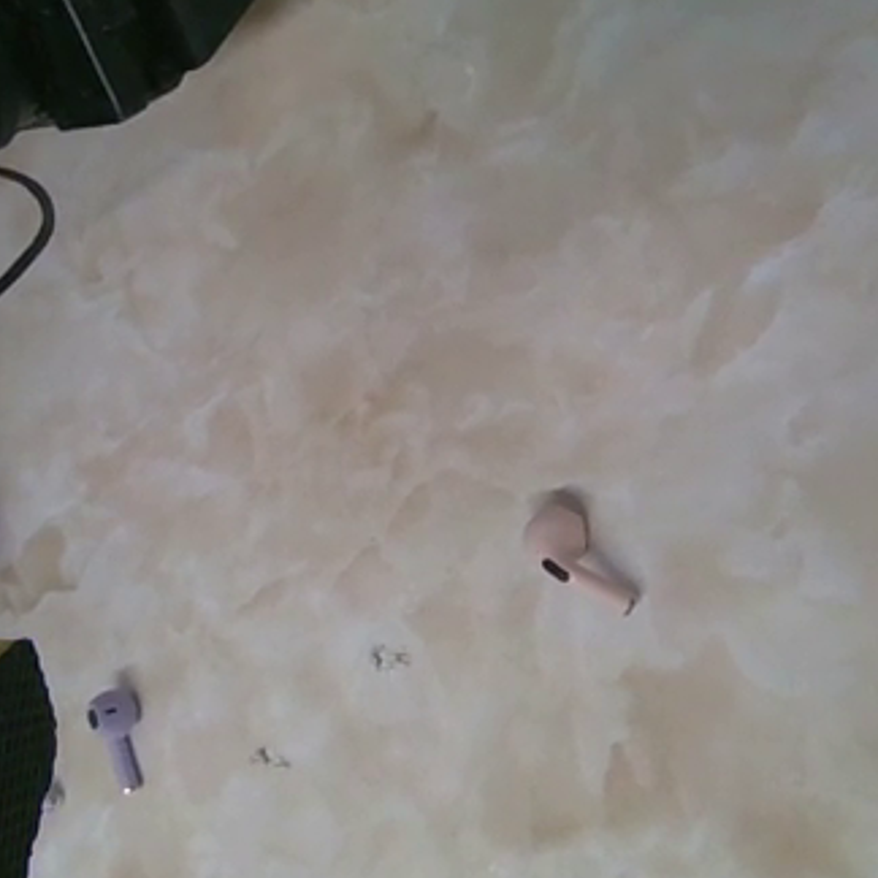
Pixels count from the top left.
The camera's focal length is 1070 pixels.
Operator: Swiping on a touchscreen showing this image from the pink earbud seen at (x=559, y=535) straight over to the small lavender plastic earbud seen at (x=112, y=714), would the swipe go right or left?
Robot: Left
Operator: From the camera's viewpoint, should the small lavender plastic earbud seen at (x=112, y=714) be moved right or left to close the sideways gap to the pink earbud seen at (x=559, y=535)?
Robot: Right
